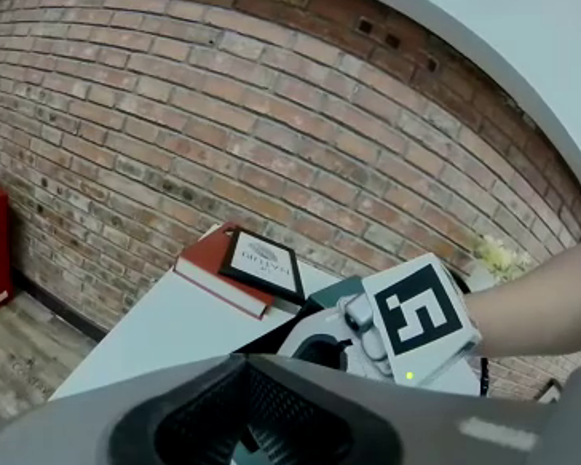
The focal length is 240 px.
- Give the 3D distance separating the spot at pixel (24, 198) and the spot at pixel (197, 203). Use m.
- 0.79 m
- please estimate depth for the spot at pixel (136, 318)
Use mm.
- 247 mm
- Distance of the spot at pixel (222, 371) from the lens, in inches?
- 3 in
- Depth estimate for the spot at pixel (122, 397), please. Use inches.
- 2 in
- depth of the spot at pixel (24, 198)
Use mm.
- 607 mm
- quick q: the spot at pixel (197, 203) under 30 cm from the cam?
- no
